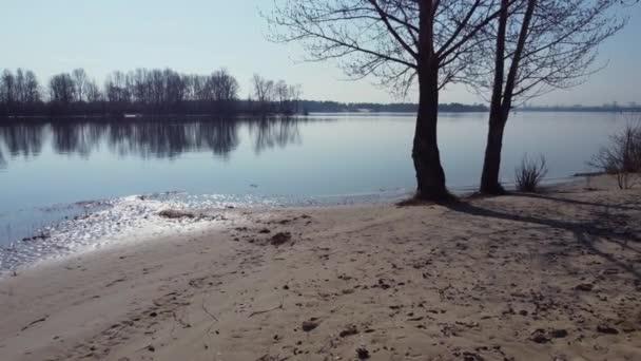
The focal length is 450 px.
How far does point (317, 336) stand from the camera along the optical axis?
13.1 ft

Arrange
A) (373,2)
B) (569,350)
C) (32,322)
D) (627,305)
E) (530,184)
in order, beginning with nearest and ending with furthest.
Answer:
1. (569,350)
2. (627,305)
3. (32,322)
4. (373,2)
5. (530,184)

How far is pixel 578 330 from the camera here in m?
3.69

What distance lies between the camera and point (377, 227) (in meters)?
8.07

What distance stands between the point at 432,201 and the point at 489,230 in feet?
11.4

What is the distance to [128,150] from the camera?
32.4 meters

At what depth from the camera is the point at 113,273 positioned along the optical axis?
7.08 meters

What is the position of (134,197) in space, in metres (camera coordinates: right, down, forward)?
(-6.22, 0.58, 15.14)

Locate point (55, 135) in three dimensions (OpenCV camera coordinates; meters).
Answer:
(-26.91, -4.55, 45.97)

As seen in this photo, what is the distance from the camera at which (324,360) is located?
3580mm

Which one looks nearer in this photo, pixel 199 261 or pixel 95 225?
pixel 199 261

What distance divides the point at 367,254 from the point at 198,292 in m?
2.32

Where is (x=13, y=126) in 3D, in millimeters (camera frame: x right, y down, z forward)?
(-42348, -7482, 62406)

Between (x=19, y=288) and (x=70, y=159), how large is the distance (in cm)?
2247

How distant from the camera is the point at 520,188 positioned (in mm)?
13844

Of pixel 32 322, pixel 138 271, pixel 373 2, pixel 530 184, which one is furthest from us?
pixel 530 184

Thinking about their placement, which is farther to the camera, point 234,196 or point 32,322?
point 234,196

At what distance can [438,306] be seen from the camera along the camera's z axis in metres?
4.35

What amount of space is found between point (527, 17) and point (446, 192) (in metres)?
4.49

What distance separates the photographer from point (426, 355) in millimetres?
3451

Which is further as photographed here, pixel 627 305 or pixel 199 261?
pixel 199 261

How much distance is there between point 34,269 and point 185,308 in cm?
410

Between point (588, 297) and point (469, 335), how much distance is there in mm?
1519
